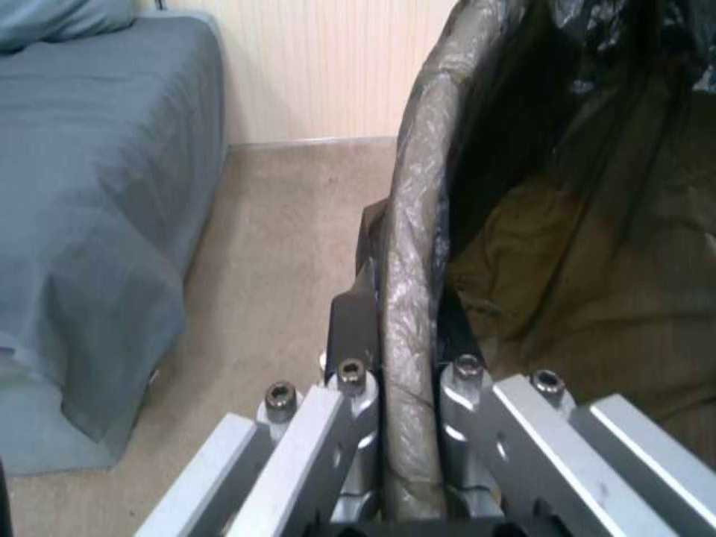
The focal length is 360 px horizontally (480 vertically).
(1) 24 cm: is the spot at (526,54) farther than that from the camera?
Solution: no
(2) what's the real distance the spot at (526,54) to the spot at (133,277)
Measure in centimeters.
Solution: 42.2
(3) Depth estimate for the spot at (88,262), please. Measure in centimeters.
Solution: 35.6
(4) Which one's nearer, the spot at (151,127) or the spot at (306,215)?
Solution: spot at (151,127)
(5) How far away from the viewer does the spot at (133,277) sit in centimeters?
Solution: 41.0
